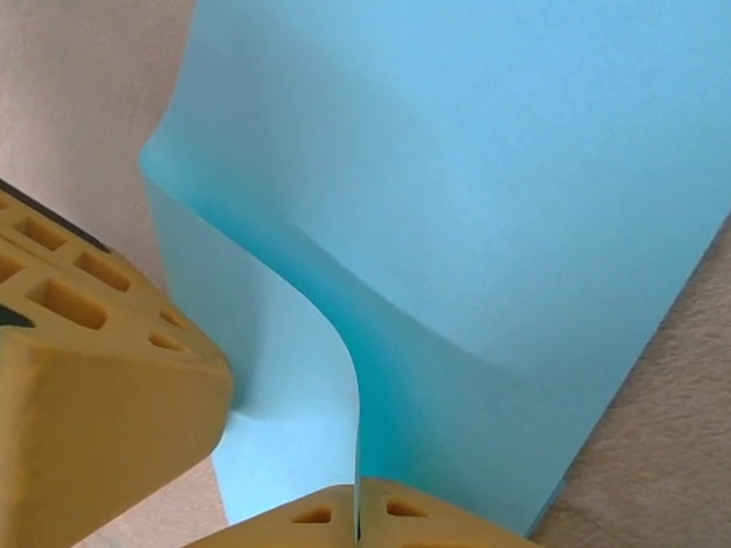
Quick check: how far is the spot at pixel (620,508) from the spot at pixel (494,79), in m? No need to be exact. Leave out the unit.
0.06

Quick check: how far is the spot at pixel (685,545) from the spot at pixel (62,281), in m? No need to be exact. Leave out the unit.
0.09

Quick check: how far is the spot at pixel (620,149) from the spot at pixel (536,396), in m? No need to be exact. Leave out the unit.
0.03

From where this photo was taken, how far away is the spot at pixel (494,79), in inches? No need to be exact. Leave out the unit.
3

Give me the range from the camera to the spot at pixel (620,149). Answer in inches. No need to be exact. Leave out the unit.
3

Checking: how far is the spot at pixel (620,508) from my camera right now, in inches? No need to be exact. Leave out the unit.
3

